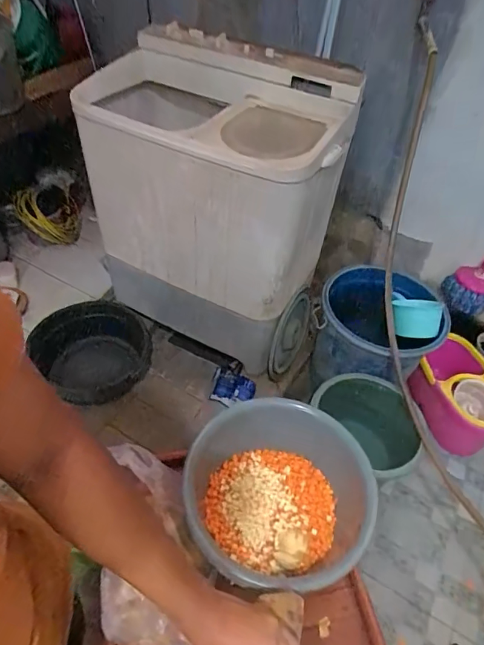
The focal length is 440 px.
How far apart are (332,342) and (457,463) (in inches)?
25.64

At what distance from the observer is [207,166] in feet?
3.379

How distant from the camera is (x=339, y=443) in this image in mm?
765

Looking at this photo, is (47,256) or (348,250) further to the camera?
(47,256)

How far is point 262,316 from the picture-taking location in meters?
1.305

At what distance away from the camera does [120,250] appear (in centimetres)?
140.0

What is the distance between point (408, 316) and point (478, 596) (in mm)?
858

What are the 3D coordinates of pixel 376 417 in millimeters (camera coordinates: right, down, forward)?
(416, 294, 1358)

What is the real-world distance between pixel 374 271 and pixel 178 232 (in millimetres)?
724

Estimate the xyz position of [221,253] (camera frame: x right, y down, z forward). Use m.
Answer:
(-0.055, -0.187, 1.189)

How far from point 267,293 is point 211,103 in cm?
55.6

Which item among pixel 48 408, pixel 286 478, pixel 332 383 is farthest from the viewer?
pixel 332 383

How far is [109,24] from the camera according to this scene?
1.230 m

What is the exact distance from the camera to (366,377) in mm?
1385

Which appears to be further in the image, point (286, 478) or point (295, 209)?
point (295, 209)

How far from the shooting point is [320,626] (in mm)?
689

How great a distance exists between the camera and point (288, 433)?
800mm

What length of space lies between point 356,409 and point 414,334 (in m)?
0.330

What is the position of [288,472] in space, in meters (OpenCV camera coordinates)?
(0.088, 0.281, 0.821)

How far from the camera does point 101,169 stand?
118.6 cm

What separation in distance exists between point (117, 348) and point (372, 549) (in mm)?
1091

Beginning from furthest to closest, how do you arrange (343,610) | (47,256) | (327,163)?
1. (47,256)
2. (327,163)
3. (343,610)

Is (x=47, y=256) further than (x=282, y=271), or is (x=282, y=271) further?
(x=47, y=256)
